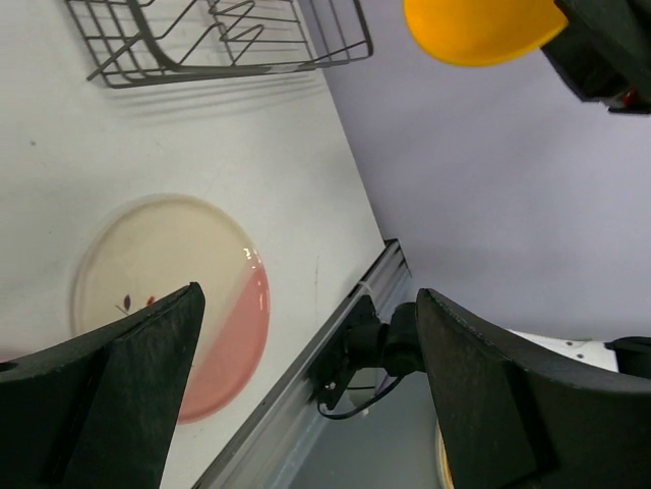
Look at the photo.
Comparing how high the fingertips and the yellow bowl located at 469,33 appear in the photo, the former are lower.
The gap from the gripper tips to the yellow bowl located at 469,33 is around 225 mm.
